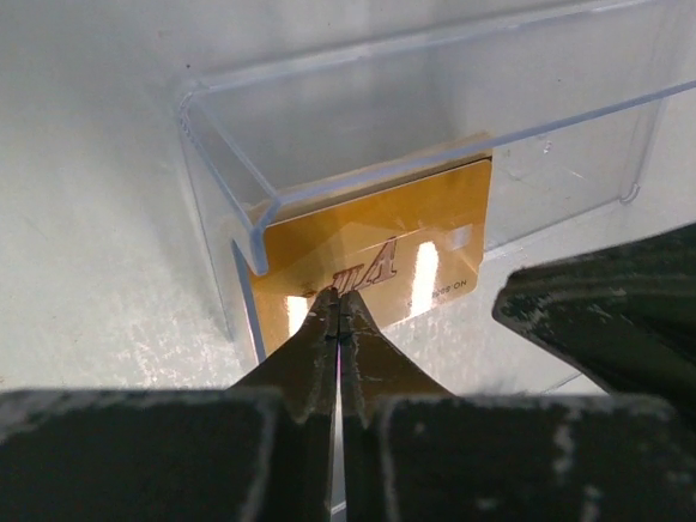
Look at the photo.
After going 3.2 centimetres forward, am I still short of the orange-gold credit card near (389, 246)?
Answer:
No
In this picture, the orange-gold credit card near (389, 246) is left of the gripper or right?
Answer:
To reach the orange-gold credit card near (389, 246), the hand has to go right.
